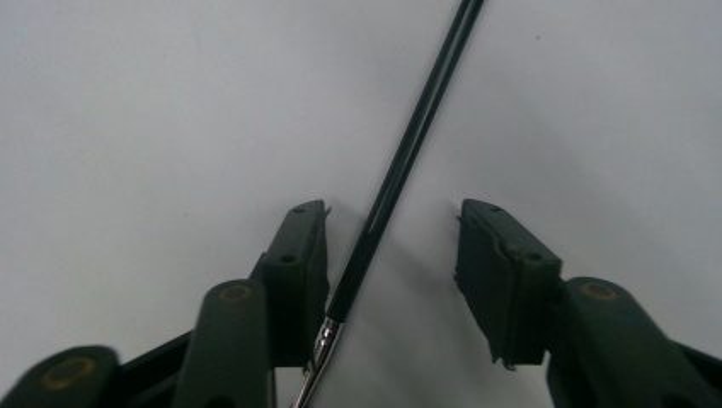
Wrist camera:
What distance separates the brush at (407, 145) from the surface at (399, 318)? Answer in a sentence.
The direct distance between the brush at (407, 145) and the surface at (399, 318) works out to 5.2 cm.
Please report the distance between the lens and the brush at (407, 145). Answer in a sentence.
Looking through the camera, the brush at (407, 145) is about 10.8 cm away.
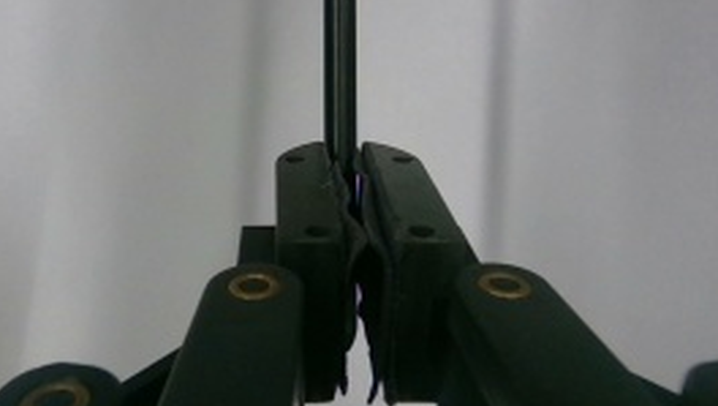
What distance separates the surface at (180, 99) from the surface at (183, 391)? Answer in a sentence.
The direct distance between the surface at (180, 99) and the surface at (183, 391) works out to 16.4 cm.
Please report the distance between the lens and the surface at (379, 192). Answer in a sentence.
Looking through the camera, the surface at (379, 192) is about 9.7 cm away.
